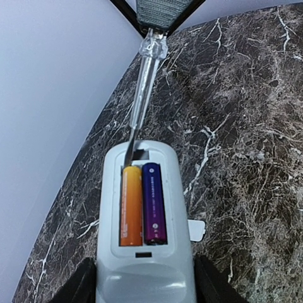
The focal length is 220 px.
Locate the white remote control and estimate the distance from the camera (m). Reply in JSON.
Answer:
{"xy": [146, 272], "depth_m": 0.078}

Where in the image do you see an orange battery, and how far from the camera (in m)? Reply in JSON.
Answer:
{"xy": [131, 205], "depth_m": 0.099}

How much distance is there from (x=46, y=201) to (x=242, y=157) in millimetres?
502

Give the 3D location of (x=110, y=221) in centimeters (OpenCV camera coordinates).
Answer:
(-1.9, 3.2, 9.6)

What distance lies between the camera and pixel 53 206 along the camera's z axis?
511 mm

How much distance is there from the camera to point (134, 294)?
73mm

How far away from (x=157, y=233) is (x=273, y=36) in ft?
1.491

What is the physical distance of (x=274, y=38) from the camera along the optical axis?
0.349 meters

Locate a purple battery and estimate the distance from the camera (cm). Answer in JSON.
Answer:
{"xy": [154, 202], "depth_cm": 10.0}

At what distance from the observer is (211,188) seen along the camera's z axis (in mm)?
287

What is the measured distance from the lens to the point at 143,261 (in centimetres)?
8.1

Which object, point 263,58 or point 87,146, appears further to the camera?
point 87,146

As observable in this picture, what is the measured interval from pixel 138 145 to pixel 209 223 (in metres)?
0.186

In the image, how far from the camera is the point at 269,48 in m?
0.348

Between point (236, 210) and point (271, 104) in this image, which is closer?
point (236, 210)

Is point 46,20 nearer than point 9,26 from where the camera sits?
No

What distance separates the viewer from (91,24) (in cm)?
59.8

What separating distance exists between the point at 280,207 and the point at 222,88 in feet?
0.788

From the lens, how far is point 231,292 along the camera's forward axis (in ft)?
0.201

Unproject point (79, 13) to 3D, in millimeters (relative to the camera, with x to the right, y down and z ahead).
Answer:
(-221, -434, 562)
